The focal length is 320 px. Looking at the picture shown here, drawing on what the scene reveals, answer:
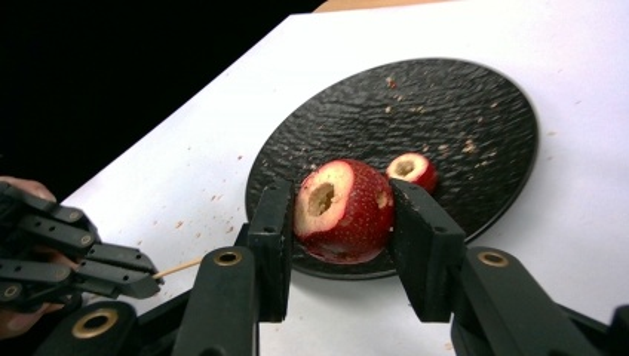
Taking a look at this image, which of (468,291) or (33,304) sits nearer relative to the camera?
(468,291)

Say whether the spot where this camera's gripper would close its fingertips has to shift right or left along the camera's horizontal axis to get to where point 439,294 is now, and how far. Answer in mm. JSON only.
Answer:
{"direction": "right", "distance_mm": 19}

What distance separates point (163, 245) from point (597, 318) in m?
0.31

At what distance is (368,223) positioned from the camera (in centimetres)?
8.7

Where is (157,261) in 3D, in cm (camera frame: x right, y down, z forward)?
(-14.2, 7.6, 29.1)

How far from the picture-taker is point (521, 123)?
190mm

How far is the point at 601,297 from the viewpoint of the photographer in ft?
0.46

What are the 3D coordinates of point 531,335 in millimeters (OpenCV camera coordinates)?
(32, 23, 47)

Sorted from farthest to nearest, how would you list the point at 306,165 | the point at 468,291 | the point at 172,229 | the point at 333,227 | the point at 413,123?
the point at 172,229
the point at 306,165
the point at 413,123
the point at 333,227
the point at 468,291

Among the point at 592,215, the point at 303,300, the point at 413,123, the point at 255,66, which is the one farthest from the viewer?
the point at 255,66

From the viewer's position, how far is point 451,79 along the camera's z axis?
0.25 metres

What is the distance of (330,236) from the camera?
8.7cm

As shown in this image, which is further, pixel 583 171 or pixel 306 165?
pixel 306 165

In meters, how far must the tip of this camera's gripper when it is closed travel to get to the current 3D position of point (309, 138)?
0.18

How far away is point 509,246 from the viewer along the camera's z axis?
17.0 cm

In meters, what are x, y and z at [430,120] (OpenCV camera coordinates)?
(0.088, -0.043, 0.241)

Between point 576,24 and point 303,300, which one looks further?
point 576,24

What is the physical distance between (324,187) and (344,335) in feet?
0.39

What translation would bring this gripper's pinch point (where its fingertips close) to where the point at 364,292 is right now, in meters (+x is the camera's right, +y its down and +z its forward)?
(0.020, 0.061, 0.076)

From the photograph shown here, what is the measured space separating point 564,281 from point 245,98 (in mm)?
395

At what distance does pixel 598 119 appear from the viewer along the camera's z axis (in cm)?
19.4

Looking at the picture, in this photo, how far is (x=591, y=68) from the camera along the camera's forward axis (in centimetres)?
22.1

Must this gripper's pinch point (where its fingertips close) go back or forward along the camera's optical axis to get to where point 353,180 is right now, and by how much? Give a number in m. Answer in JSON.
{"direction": "back", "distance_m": 0.022}

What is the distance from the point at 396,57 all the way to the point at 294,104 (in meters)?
0.12

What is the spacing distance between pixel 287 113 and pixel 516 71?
0.22 m

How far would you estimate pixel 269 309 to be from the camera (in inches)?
2.87
